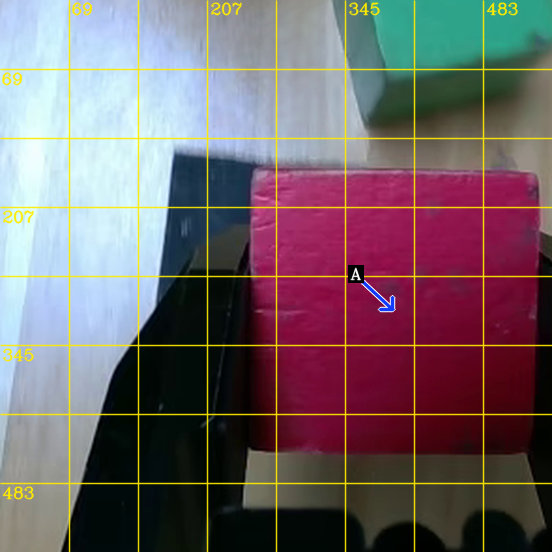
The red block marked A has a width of 40 millimetres.
